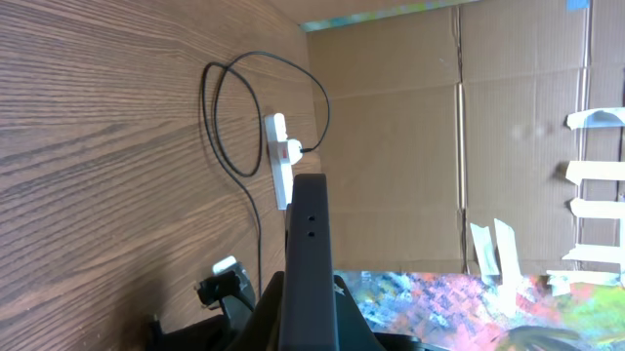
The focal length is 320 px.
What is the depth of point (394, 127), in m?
0.975
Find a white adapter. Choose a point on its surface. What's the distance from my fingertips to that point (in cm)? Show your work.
Where the fingertips would meet: at (310, 288), depth ≈ 9.5 cm
White adapter: at (285, 147), depth ≈ 64.2 cm
Ahead = object depth - fingertip depth = 64.2 - 9.5 = 54.7 cm
Right of the fingertips ≈ -5.5 cm
Down from the fingertips ≈ -9.1 cm
Distance = √(ahead² + right² + down²) = √(54.7² + (-5.5)² + (-9.1)²) = 55.7 cm
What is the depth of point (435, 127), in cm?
94.3
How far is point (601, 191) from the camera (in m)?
0.858
